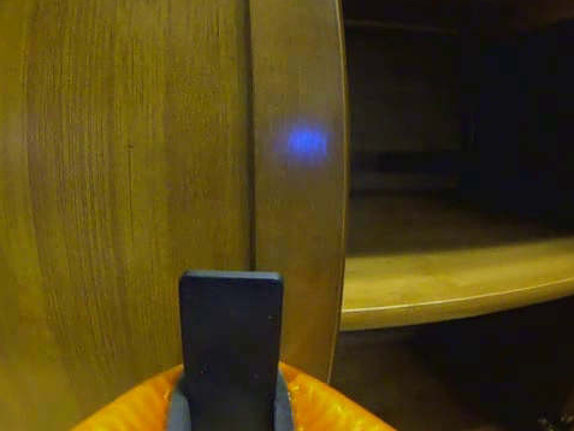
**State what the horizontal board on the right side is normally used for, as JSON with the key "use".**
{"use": "holding or storing items"}

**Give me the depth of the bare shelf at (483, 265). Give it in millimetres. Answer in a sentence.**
It's about 212 millimetres away.

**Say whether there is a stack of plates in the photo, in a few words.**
No, there isn't.

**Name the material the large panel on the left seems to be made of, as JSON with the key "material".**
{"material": "wood"}

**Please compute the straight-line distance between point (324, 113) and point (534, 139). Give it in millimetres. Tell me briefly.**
Around 332 millimetres, point to point.

